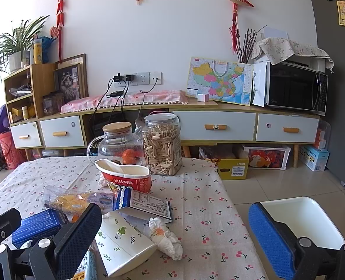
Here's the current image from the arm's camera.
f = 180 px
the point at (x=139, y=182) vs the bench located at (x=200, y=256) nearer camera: The bench located at (x=200, y=256)
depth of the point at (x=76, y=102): 110.4 cm
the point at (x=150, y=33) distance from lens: 108.9 cm
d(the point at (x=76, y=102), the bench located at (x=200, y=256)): 120.6 cm
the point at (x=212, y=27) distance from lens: 104.4 cm
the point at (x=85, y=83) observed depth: 122.2 cm
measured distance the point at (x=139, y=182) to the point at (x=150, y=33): 111.8 cm
